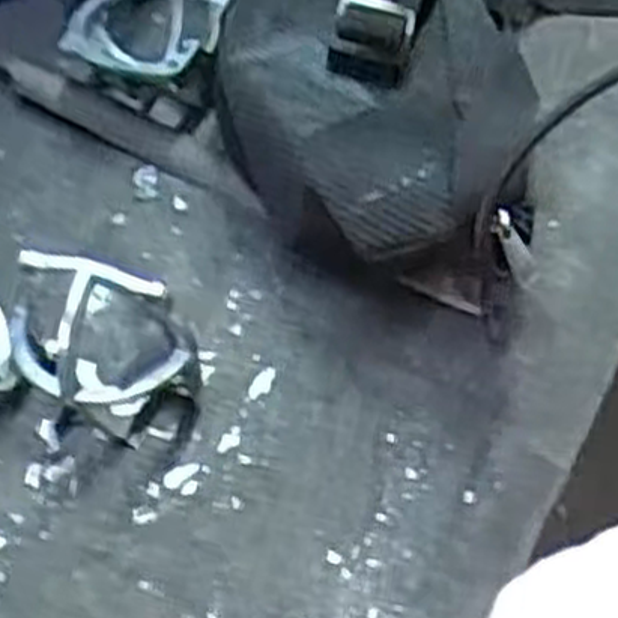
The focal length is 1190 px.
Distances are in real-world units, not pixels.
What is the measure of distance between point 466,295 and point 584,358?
65 mm

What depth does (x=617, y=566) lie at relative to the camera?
416 millimetres

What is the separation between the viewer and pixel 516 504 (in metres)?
0.526

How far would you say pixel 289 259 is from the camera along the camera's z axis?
590mm

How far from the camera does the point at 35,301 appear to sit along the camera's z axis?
0.540m

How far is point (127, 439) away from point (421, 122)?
206mm

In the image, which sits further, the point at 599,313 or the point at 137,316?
the point at 599,313

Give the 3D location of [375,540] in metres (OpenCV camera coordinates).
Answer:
(0.029, 0.100, 0.509)

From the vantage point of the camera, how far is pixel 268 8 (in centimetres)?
64.4

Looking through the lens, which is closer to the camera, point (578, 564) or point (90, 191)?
point (578, 564)

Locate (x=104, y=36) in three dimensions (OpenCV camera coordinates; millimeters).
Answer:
(-111, -147, 680)

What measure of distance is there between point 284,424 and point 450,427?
7.7 cm

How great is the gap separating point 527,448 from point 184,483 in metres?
0.159

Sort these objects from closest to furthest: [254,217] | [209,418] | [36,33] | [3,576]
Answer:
[3,576], [209,418], [254,217], [36,33]

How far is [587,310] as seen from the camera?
59.3cm

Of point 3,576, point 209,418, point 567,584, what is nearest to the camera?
point 567,584

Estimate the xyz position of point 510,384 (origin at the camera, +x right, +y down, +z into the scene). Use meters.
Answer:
(0.096, 0.036, 0.564)

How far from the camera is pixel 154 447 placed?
0.532 meters

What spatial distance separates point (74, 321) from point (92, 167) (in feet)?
0.517

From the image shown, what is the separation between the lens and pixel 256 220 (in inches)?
24.07

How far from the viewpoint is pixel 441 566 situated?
1.649 feet

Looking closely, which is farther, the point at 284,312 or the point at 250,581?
the point at 284,312

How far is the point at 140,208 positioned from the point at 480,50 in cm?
19.0
